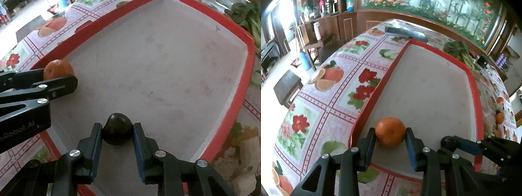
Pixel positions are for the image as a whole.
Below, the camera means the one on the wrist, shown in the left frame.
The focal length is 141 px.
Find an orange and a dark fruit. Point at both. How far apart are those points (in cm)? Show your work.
Orange: at (58, 69), depth: about 13.6 cm
Dark fruit: at (117, 132), depth: about 11.0 cm
Difference in the image plane: about 8.2 cm
Depth difference = 13.6 - 11.0 = 2.6 cm
Straight-line distance = sqrt(difference in the image plane^2 + depth difference^2) = sqrt(8.2^2 + 2.6^2) = 8.6 cm
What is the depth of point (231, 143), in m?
0.105
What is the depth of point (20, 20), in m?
2.095
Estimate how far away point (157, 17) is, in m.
0.208
